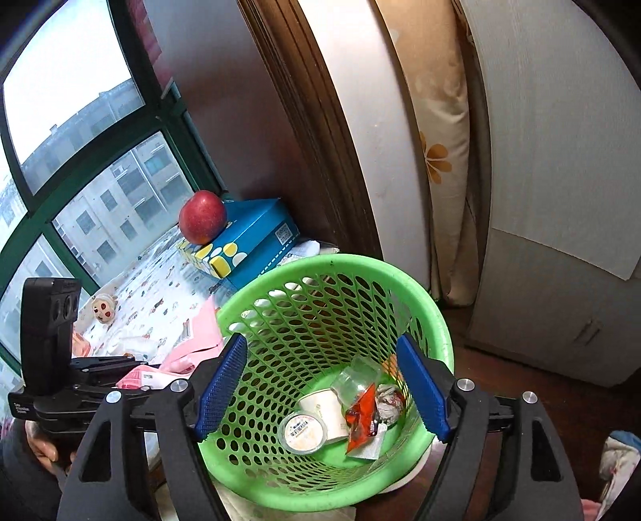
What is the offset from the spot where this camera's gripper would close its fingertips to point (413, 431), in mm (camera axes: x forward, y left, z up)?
(11, -66, -77)

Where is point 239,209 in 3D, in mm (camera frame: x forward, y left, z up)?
(440, 152, 120)

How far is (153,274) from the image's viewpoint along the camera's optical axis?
0.646m

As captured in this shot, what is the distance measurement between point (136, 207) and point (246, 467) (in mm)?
957

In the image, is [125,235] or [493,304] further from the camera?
[125,235]

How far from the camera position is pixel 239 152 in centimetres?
38.5

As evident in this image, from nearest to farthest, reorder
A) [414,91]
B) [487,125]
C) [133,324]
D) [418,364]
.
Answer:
[418,364]
[414,91]
[487,125]
[133,324]

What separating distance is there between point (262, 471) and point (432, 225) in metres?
0.716

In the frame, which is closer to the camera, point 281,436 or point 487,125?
point 281,436

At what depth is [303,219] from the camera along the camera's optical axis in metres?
0.406

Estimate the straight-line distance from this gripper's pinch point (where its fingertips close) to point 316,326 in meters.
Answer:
0.243

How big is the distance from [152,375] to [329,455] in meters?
0.317

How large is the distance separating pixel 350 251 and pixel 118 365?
0.371 meters

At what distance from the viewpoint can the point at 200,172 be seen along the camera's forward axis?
33.20 inches

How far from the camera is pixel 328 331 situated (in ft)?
1.225

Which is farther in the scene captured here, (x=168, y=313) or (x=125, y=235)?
(x=125, y=235)

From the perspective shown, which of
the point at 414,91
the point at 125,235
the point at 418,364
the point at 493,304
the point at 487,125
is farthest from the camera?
the point at 125,235

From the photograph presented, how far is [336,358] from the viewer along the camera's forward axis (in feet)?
1.380

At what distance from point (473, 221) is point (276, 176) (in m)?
0.606

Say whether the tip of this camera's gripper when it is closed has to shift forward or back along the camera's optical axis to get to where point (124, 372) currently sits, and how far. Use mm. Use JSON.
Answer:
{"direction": "forward", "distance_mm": 28}

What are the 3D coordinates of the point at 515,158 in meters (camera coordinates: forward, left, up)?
(0.278, -0.325, 0.190)

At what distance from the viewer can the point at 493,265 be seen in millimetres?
458

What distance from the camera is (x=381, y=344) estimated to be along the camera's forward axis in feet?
1.127

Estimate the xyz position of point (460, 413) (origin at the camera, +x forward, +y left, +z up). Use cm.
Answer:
(6.3, -4.7, -4.7)

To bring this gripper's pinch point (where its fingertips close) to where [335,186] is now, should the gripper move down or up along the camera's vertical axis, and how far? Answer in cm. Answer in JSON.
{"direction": "up", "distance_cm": 16.1}

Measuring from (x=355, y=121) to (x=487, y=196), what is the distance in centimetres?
48.0

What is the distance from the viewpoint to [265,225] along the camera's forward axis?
14.84 inches
